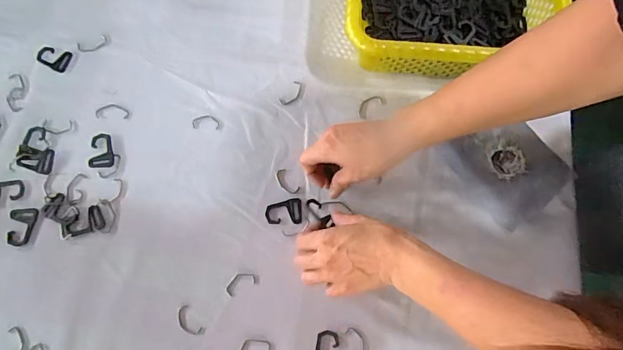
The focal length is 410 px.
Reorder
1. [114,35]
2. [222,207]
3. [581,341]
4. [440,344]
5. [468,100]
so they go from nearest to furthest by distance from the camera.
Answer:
[581,341], [468,100], [440,344], [222,207], [114,35]

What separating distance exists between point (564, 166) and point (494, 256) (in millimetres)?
133

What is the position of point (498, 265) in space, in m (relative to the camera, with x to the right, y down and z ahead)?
(0.216, 0.104, 0.473)

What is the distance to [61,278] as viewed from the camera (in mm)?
446

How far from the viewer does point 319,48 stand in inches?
21.26

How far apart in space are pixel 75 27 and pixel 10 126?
0.153 m

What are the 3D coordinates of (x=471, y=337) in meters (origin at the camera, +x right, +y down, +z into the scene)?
(0.119, 0.121, 0.304)

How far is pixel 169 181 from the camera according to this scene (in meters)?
0.484

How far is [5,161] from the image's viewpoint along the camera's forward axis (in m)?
0.479

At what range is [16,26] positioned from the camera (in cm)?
53.3

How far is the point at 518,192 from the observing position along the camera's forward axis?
465 mm

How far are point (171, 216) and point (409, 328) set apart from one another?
29.3 centimetres

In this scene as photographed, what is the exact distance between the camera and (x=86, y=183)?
1.567 ft

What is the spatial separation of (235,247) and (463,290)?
251mm

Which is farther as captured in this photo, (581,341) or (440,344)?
(440,344)

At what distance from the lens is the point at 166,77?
519 mm

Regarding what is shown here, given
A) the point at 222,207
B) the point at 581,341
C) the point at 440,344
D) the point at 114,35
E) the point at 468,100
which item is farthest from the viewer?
the point at 114,35

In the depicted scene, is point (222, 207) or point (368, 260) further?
point (222, 207)

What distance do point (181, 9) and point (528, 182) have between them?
488 mm

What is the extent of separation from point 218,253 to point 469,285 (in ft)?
0.885

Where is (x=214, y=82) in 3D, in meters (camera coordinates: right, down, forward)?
(-0.122, -0.117, 0.517)

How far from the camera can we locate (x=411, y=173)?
496mm

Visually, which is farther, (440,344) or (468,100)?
(440,344)
